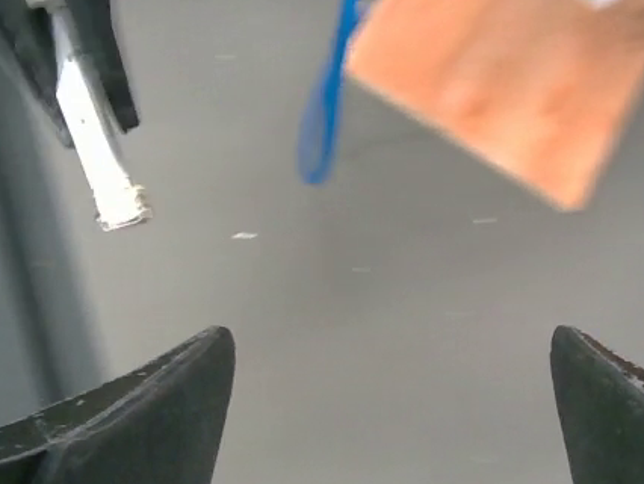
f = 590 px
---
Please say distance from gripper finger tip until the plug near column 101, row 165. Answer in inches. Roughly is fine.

3 inches

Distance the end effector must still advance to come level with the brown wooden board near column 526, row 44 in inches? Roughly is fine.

15 inches

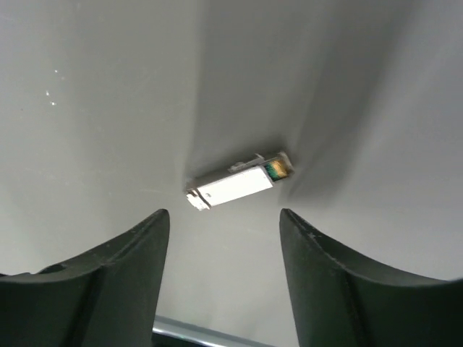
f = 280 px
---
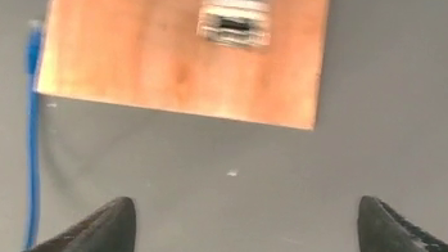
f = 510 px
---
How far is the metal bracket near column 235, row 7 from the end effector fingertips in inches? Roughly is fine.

2 inches

